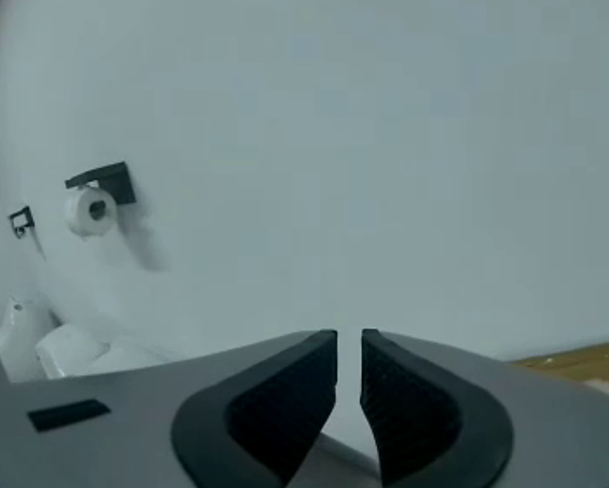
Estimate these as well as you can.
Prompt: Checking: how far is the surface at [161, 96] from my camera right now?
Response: 42.0 centimetres

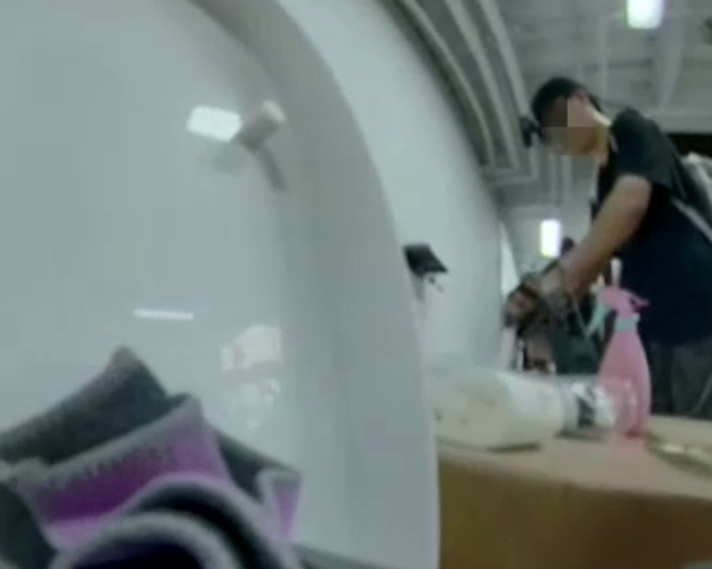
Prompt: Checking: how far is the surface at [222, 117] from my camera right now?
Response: 16.1 centimetres

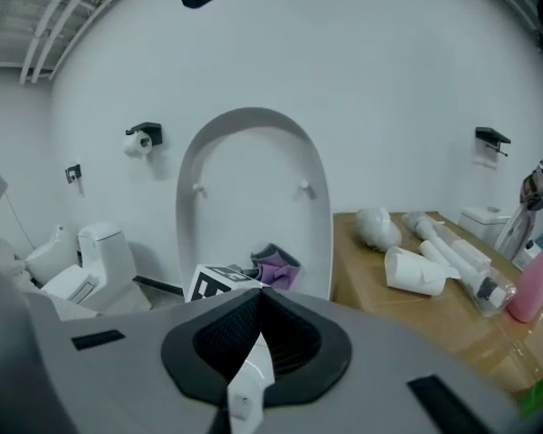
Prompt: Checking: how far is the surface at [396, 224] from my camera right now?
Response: 49.0 centimetres

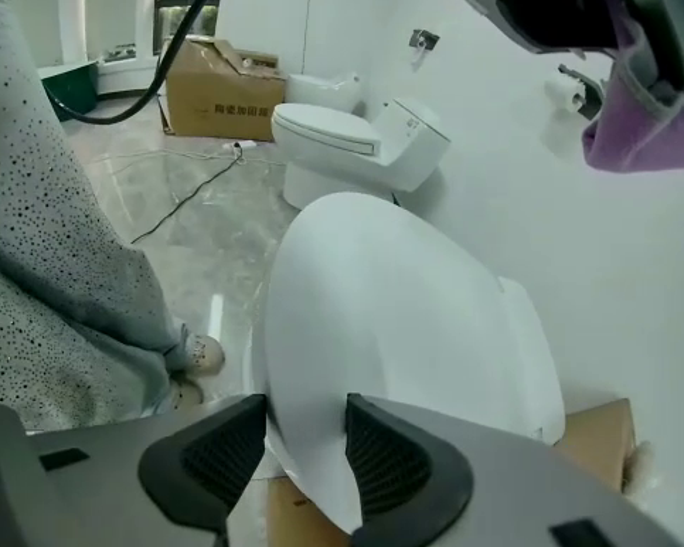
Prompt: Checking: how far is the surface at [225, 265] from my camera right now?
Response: 72.7 centimetres

